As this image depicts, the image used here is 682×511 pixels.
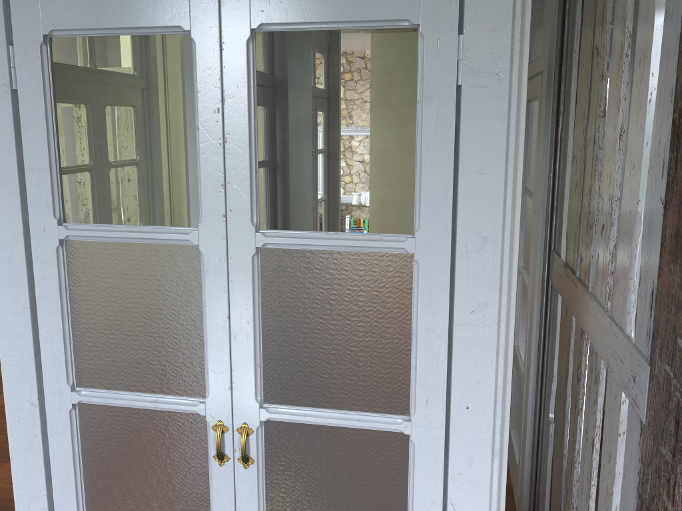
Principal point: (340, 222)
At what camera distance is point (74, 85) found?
4.55 ft

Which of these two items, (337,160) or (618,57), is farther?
(618,57)

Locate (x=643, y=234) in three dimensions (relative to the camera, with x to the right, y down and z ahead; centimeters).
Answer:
(63, 2, 123)

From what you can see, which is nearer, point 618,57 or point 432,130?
point 432,130

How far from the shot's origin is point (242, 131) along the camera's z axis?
1317 mm

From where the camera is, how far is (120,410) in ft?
4.96

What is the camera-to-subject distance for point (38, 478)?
5.11ft

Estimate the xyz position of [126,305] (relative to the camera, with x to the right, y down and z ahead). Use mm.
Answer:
(-529, 204, 1458)

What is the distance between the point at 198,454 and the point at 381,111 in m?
0.97

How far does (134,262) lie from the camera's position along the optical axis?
1434 millimetres

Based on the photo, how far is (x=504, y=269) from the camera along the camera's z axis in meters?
1.27

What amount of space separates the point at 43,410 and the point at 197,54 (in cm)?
101

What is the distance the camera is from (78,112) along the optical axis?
1396mm

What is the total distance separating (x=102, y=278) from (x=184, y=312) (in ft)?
0.73

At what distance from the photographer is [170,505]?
1531 millimetres

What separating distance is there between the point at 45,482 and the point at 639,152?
1677mm

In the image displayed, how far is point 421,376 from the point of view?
4.39 ft

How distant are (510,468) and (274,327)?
2.31 metres

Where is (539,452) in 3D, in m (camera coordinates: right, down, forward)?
(0.79, 0.92, 2.35)

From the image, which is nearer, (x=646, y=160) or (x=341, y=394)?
(x=646, y=160)

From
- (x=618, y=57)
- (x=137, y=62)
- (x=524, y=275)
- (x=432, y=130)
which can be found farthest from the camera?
(x=524, y=275)

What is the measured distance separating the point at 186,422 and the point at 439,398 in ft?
2.09

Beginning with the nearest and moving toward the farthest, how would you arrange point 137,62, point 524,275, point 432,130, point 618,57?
point 432,130 < point 137,62 < point 618,57 < point 524,275
